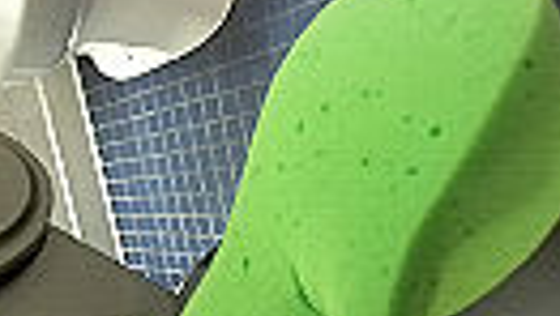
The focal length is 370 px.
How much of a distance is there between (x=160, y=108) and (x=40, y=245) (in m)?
0.726

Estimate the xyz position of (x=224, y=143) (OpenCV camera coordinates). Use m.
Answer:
(-0.120, -0.032, 0.821)

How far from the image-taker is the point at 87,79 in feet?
3.598

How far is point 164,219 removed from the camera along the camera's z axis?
3.284 feet

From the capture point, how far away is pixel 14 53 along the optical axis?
1.595 feet

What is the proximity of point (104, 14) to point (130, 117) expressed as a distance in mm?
426

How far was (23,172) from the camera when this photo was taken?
0.800 feet

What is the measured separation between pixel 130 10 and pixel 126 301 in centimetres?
53.3

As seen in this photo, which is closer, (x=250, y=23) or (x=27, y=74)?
(x=27, y=74)

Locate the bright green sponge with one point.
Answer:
(416, 177)

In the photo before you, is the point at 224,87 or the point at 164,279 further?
the point at 164,279

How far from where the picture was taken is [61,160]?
3.488 feet

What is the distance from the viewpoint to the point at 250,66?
0.742 metres

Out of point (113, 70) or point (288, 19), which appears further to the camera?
point (113, 70)

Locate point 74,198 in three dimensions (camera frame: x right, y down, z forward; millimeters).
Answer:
(-584, 117, 1078)

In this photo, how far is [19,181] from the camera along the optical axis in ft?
0.780

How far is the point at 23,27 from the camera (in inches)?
18.09

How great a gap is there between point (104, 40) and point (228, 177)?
0.351 meters
